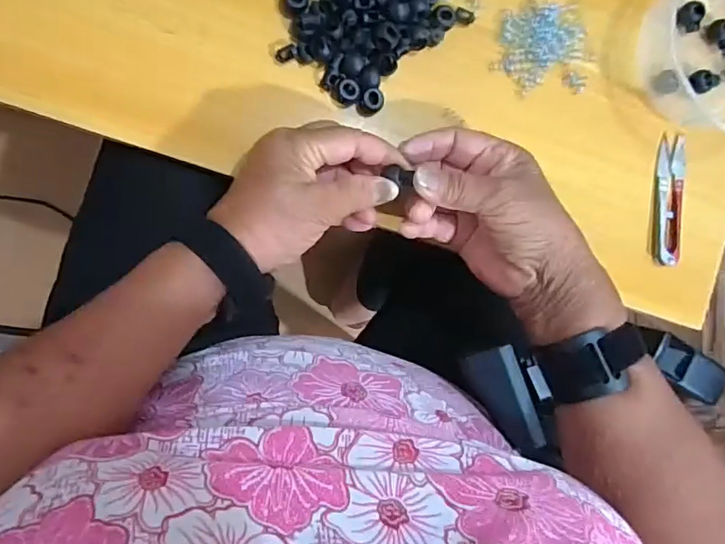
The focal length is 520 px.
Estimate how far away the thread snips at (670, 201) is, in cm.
41.4
